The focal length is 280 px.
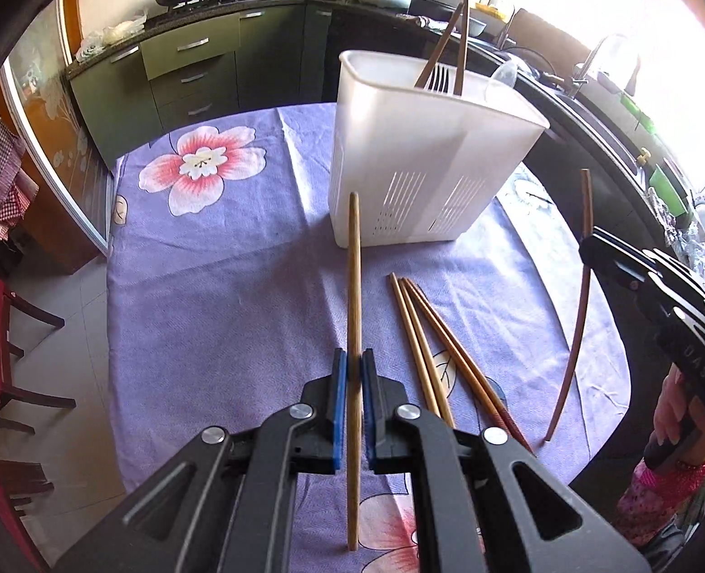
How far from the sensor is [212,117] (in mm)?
1258

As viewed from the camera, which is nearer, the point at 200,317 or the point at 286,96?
the point at 200,317

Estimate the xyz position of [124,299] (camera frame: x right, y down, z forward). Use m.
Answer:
(-0.211, 0.011, 0.195)

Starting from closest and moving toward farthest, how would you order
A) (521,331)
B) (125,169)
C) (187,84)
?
(521,331) < (125,169) < (187,84)

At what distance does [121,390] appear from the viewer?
0.161 m

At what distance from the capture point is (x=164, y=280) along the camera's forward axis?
21.0cm

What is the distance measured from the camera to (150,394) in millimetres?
167

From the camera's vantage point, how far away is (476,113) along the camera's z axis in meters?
0.124

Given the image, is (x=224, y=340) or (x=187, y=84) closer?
(x=224, y=340)

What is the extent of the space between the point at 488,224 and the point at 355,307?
24.5 cm

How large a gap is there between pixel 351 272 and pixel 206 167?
10.23 inches

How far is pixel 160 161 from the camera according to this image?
0.896ft

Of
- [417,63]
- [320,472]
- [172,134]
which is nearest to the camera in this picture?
[320,472]

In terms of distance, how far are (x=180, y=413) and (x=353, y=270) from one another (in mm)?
170

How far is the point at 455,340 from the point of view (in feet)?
0.724

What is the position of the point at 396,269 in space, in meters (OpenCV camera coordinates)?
(0.039, -0.015, 0.247)

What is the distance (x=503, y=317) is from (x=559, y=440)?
150 mm

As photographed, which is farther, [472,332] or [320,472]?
[472,332]

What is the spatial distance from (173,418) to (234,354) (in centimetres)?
7.5

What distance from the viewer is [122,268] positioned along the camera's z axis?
0.206 meters

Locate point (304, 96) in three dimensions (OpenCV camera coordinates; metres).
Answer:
(-0.301, -1.187, 1.436)

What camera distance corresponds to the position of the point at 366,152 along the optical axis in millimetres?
149

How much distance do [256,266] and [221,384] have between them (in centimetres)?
10.2
